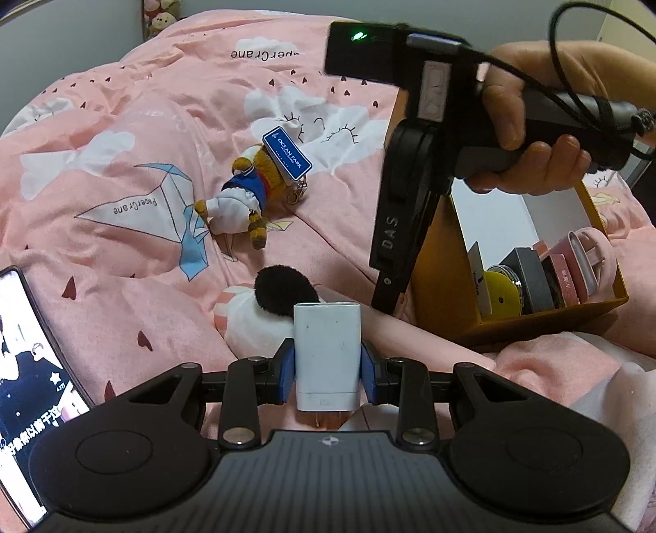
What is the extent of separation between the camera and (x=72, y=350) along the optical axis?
0.104 meters

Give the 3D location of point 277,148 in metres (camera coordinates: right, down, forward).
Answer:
(-0.053, -0.128, 0.289)

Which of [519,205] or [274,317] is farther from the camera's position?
[519,205]

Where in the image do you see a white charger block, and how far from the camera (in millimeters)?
[327, 340], 138 millimeters

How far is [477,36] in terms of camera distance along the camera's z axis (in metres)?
1.393

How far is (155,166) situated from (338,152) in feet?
0.807

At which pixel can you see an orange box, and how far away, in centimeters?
[443,279], 23.4 centimeters

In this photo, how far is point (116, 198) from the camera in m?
0.182

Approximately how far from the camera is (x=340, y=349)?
13.8 centimetres

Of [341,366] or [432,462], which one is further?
[341,366]

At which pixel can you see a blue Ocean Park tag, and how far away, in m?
(288, 154), 0.298 m

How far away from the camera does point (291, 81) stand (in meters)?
0.418

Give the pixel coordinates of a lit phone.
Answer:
(25, 369)

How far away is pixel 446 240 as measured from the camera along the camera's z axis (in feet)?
0.744

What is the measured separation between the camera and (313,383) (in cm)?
13.7

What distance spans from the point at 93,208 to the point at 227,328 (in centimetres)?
12.9

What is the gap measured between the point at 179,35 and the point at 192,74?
0.580 metres

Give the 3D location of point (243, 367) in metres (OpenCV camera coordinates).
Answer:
(-0.029, 0.031, 0.098)

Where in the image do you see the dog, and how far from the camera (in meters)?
(254,320), 0.182 meters

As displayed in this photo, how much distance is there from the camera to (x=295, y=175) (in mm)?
301

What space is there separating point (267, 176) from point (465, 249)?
19.4cm

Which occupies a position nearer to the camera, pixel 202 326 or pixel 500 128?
pixel 500 128
